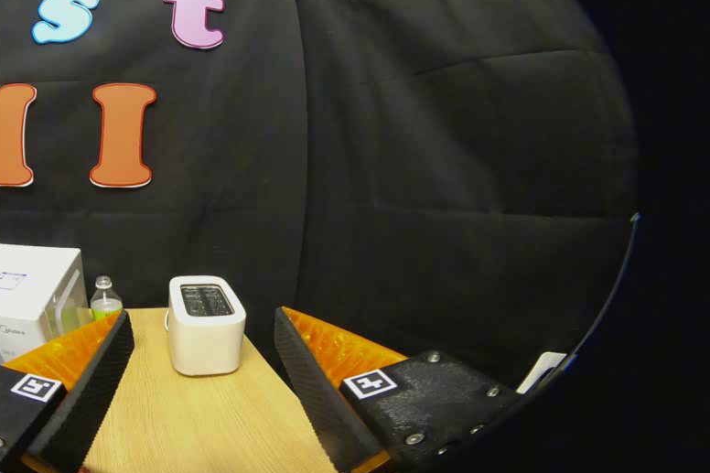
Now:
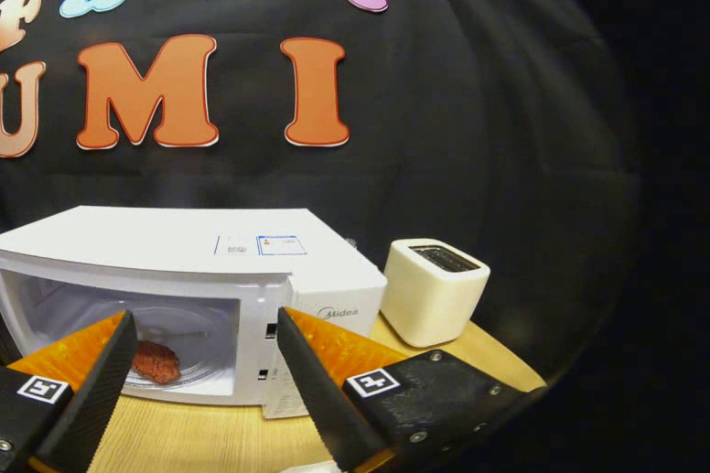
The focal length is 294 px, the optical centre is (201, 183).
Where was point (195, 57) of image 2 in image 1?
[18, 105]
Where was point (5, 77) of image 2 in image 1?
out of view
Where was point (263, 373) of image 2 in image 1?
hidden
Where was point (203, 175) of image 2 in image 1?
[25, 210]
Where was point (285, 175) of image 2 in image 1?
[91, 212]
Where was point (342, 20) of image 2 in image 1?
[169, 59]
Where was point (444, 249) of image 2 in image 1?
[219, 288]
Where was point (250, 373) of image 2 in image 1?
hidden
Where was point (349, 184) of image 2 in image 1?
[150, 220]
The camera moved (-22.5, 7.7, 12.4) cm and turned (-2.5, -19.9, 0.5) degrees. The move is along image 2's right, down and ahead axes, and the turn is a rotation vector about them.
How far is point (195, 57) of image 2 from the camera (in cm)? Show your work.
Same point in image 1: (18, 105)
Lens distortion: too large to triangulate
Depth ≈ 65.8 cm
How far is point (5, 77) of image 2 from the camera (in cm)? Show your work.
Same point in image 1: out of view, so can't triangulate
Depth ≈ 75.4 cm
